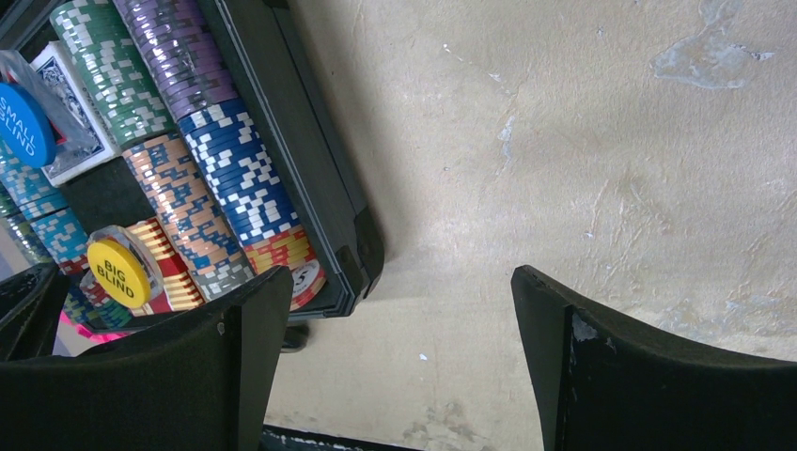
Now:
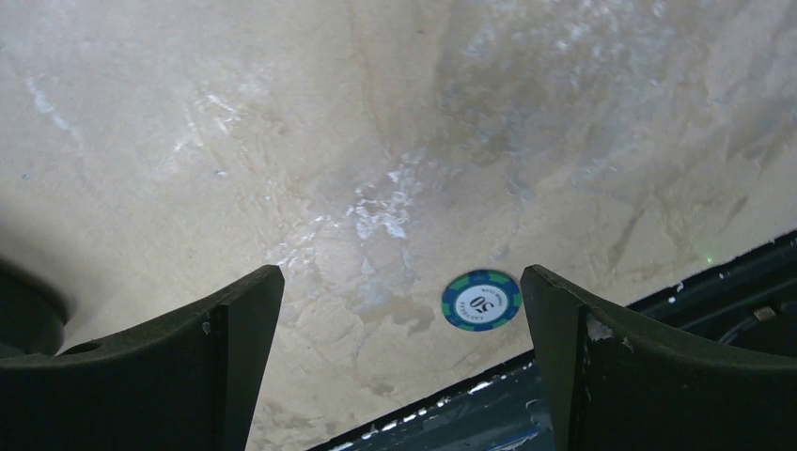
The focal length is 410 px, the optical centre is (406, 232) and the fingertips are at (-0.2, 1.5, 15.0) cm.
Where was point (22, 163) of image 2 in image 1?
[452, 160]
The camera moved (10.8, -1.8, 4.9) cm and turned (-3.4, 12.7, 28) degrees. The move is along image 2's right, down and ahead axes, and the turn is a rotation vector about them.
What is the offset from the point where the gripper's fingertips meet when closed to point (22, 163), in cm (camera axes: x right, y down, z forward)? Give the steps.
Match in image 1: (452, 160)
Lens distortion: small
Corrected for the turn = (452, 160) rotated by (3.4, -12.7, -28) degrees = (318, 143)
Shift in x = 318 - 22 = 296 px
Pixels from centre = 318 - 406 = -88 px
Depth = (focal length × move right - pixels from centre × move ahead) / shift = (410 × 10.8 - (-88) × 4.9) / 296 = (4428 - (-431.2)) / 296 = 4859.2 / 296 = 16.4 cm
Right of the camera ≈ -15.6 cm
Down from the camera ≈ -2.8 cm
From the fingertips = (right, down, depth) - fingertips = (-15.6, -2.8, 16.4) - (-0.2, 1.5, 15.0) = (-15.4, -4.3, 1.4) cm
Would the fingertips close on that exact spot? no
